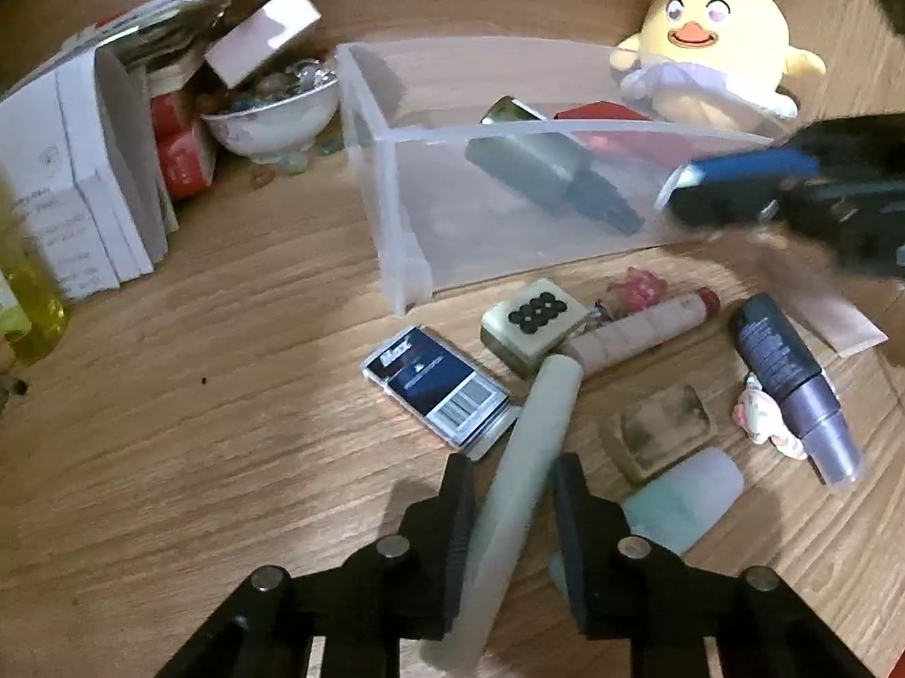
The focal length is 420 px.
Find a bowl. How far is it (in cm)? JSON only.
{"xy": [269, 132], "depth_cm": 19.8}
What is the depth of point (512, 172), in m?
0.14
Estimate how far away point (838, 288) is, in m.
0.23
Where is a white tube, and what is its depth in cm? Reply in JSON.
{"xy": [498, 538], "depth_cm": 10.4}
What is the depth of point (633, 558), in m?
0.07
